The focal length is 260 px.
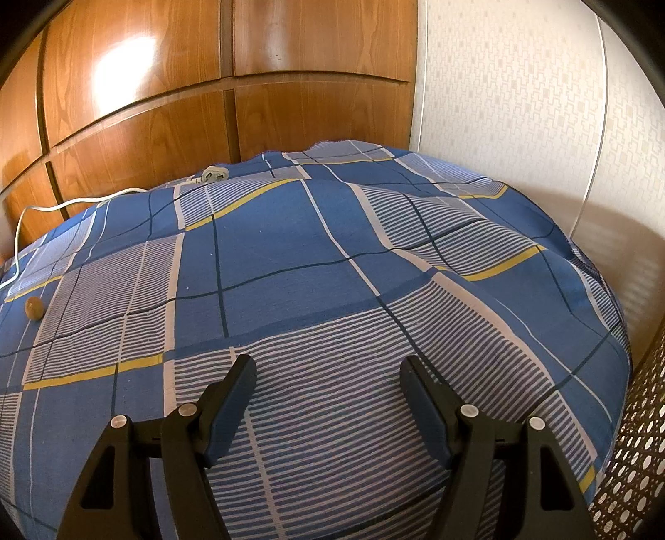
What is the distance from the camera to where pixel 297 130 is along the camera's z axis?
0.414 metres

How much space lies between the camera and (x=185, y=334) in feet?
0.443

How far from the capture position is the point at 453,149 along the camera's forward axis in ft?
1.351

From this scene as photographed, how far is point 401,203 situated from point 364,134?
36.3 cm

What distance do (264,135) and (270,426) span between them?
0.465m

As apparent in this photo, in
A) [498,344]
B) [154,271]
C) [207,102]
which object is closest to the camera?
[498,344]

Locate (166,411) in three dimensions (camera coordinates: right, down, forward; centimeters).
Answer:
(-7.9, 6.0, 9.8)

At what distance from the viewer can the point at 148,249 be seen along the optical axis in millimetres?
205

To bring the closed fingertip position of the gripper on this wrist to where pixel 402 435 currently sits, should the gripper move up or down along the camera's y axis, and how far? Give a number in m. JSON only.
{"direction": "down", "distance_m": 0.027}

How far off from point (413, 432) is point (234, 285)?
0.140 m

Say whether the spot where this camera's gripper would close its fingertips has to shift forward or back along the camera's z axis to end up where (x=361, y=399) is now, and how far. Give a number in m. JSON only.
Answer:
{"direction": "back", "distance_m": 0.019}

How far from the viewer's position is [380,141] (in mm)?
488

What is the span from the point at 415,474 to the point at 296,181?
24.0 centimetres

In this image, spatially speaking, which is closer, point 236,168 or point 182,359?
point 182,359

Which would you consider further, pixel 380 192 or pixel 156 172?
pixel 156 172

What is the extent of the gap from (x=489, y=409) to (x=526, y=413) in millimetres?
19

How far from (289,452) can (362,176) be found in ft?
1.102

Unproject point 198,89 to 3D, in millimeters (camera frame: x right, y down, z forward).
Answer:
(-217, -340, 290)

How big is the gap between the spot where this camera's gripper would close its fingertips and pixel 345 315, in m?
0.031

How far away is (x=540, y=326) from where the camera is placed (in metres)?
0.131

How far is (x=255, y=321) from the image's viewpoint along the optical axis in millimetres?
144

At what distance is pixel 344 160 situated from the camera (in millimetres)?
389

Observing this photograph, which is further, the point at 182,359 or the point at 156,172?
the point at 156,172

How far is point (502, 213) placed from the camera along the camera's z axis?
274mm

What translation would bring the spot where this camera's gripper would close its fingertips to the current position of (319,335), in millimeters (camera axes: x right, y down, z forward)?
(-5, -12, 8)

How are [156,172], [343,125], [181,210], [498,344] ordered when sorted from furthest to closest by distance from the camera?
1. [343,125]
2. [156,172]
3. [181,210]
4. [498,344]

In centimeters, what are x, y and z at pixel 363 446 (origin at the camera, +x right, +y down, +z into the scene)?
(1.5, 6.5, 9.2)
